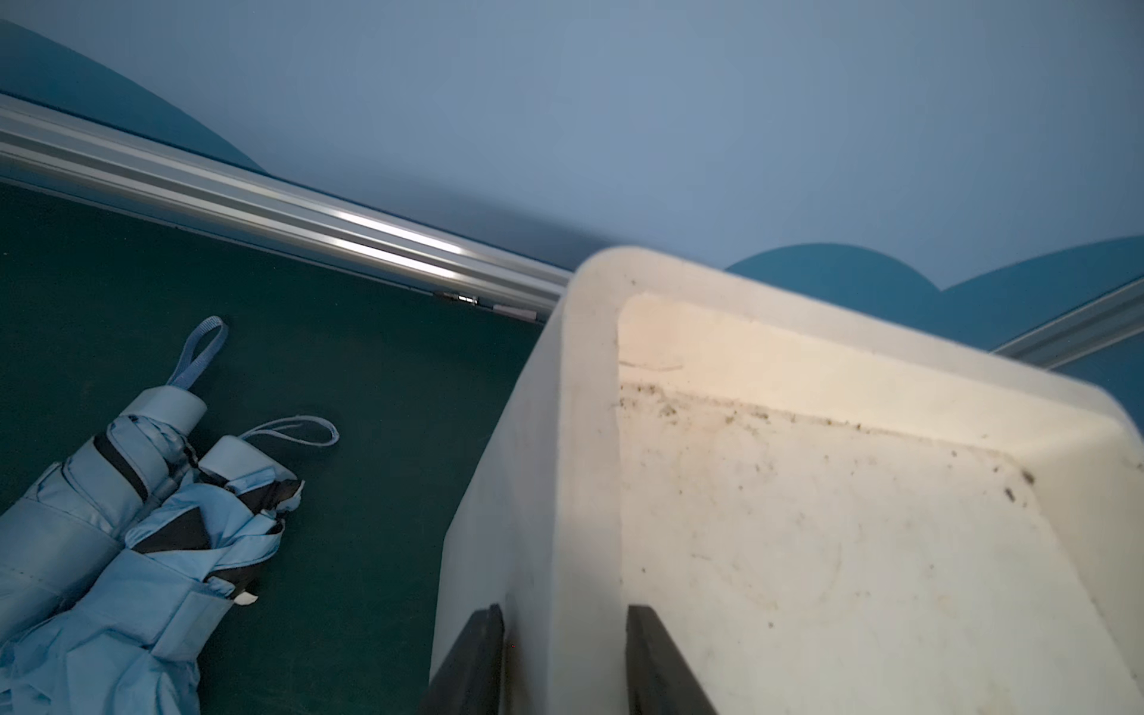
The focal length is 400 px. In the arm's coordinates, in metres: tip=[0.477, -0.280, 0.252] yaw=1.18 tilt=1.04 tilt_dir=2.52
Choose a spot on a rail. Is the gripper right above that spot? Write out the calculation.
Rail: pixel (395, 248)
Spot straight below the gripper: (564, 616)
Gap right in the image ~ -0.086 m
Gap up in the image ~ 0.264 m
Image right, in the arm's axes = (cos(yaw), sin(yaw)) = (cos(1.18), sin(1.18)) = (0.381, 0.925)
Image up, in the arm's axes = (-sin(yaw), cos(yaw)) = (-0.925, 0.381)
Move = gap right * image right + gap up * image up = -0.086 * (0.381, 0.925) + 0.264 * (-0.925, 0.381) = (-0.277, 0.021) m
New position = tip + move = (0.477, -0.280) + (-0.277, 0.021) = (0.200, -0.259) m
Length of the move = sqrt((-0.277)**2 + 0.021**2) = 0.278 m
Lined up (within 0.02 m)? 0.278 >= 0.02, so no
